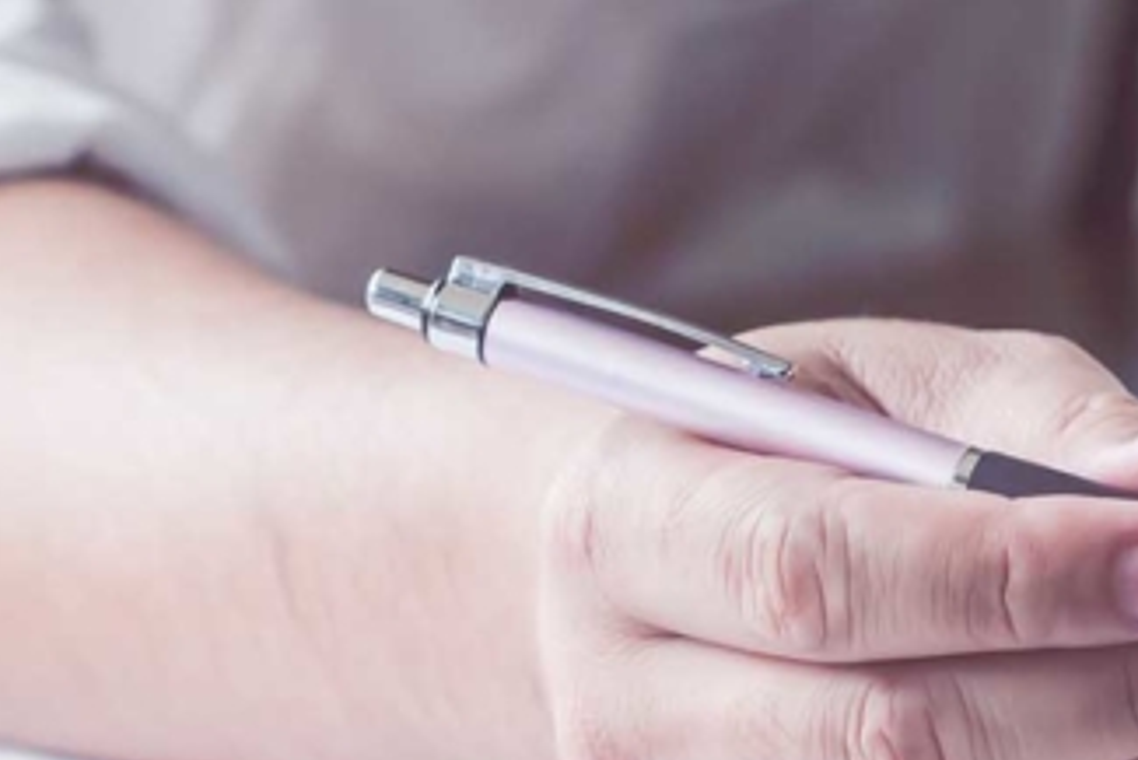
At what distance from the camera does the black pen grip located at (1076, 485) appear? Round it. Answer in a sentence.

The distance from the camera to the black pen grip located at (1076, 485) comes out to 61 cm.

